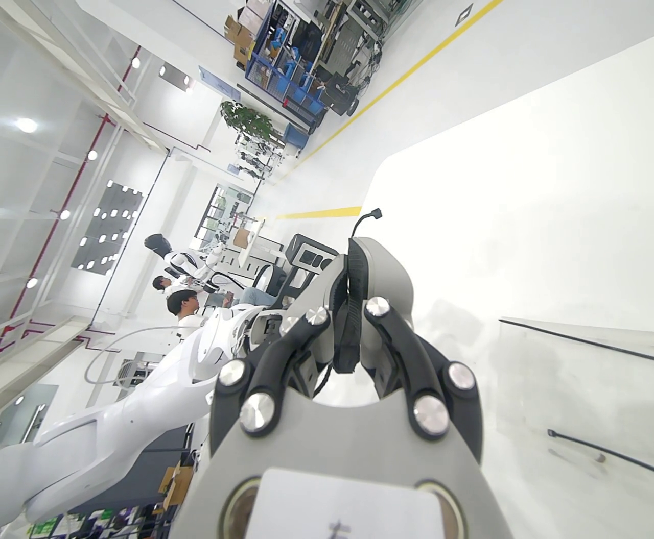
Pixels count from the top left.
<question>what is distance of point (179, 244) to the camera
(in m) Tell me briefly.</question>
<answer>Its depth is about 5.23 m.</answer>
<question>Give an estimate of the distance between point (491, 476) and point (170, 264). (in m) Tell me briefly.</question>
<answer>The distance is about 2.99 m.</answer>
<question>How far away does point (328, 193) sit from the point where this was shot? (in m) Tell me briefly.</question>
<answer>The camera is 2.92 m from point (328, 193).</answer>
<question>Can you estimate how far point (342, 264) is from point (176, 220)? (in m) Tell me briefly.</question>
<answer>Straight line: 6.50 m.</answer>
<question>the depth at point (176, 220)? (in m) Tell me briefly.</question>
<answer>Estimated at 5.24 m.</answer>
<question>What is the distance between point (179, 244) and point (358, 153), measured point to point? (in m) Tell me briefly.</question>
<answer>The distance is about 4.89 m.</answer>
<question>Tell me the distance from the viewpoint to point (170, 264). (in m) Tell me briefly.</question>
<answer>The camera is 2.42 m from point (170, 264).</answer>
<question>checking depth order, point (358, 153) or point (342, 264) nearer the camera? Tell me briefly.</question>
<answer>Point (342, 264) is closer.</answer>
